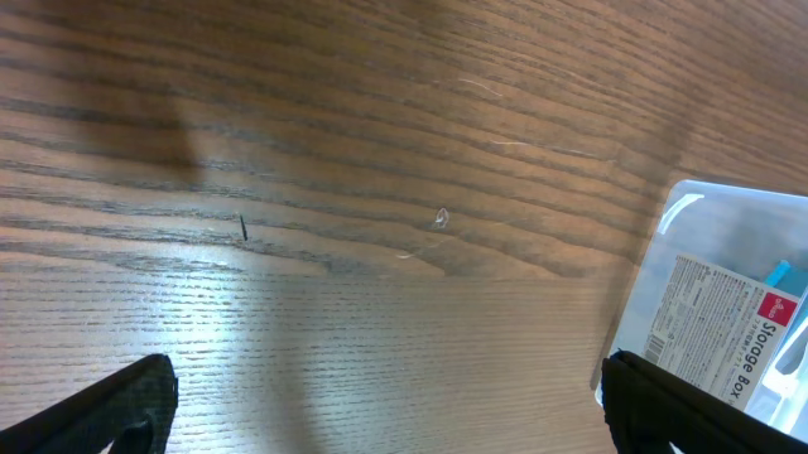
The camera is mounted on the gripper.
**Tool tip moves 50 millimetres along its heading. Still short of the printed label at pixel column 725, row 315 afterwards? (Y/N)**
Y

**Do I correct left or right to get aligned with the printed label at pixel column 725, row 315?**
That's right.

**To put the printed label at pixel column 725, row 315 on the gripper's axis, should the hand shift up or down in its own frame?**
Move the gripper down.

